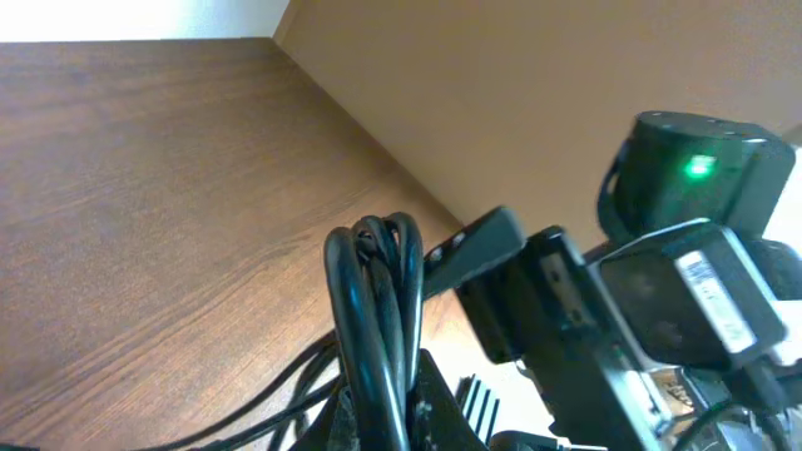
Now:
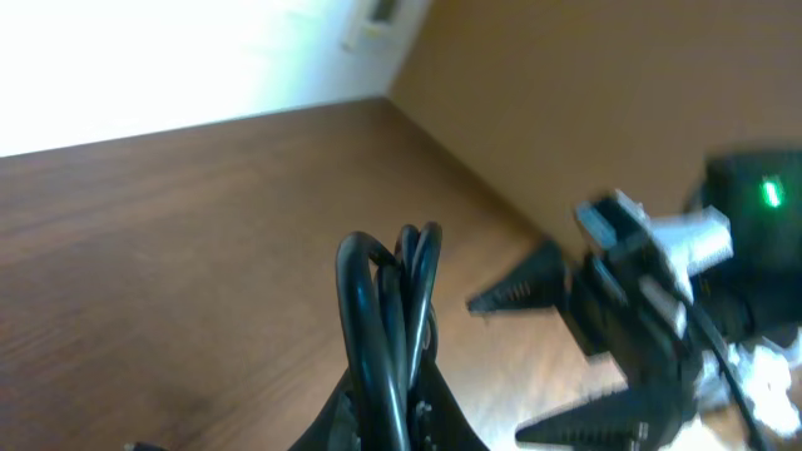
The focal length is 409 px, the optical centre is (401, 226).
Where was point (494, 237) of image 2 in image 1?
[385, 200]
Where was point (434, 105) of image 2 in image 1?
[328, 54]
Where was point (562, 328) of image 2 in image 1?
[446, 294]
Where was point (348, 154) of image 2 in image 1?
[221, 100]
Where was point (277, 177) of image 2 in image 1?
[121, 120]
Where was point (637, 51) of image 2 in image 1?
[533, 17]
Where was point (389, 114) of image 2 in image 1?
[276, 59]
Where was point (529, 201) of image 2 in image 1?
[424, 164]
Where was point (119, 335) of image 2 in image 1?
out of view
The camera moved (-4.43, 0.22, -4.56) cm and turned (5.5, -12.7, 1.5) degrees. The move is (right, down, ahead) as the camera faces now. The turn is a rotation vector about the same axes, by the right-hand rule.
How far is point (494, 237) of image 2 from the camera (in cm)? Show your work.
Match in image 1: (385, 200)
Lens distortion: small
Without the rotation = (385, 200) rotated by (-5.5, 12.7, -1.5) degrees = (476, 239)
Disparity in x = 476 - 494 = -18 px
Pixels from centre = 476 - 401 = 75 px
Depth = (focal length * move right - pixels from centre * move ahead) / disparity = (409 * (-4.43) - 75 * (-4.56)) / (-18) = (-1811.87 - (-342)) / (-18) = -1469.87 / (-18) = 81.7 cm
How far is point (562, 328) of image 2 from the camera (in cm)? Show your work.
Match in image 1: (446, 294)
Lens distortion: small
Without the rotation = (446, 294) rotated by (-5.5, 12.7, -1.5) degrees = (546, 337)
Disparity in x = 546 - 562 = -16 px
Pixels from centre = 546 - 401 = 145 px
Depth = (focal length * move right - pixels from centre * move ahead) / disparity = (409 * (-4.43) - 145 * (-4.56)) / (-16) = (-1811.87 - (-661.2)) / (-16) = -1150.67 / (-16) = 71.9 cm
